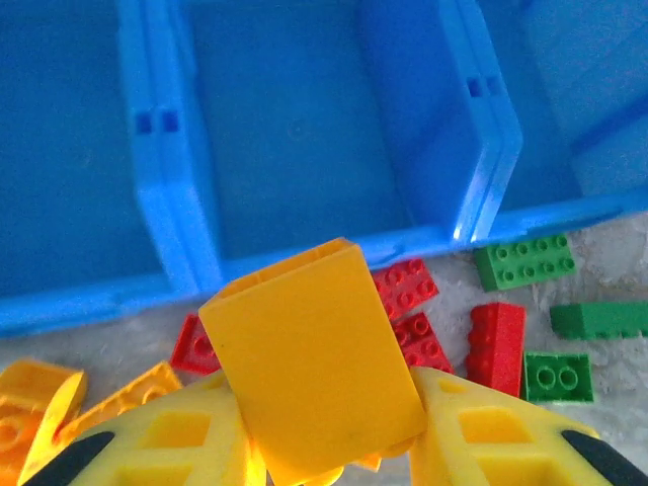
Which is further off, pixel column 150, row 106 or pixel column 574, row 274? Pixel column 574, row 274.
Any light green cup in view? No.
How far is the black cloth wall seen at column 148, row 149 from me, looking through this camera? Not found.
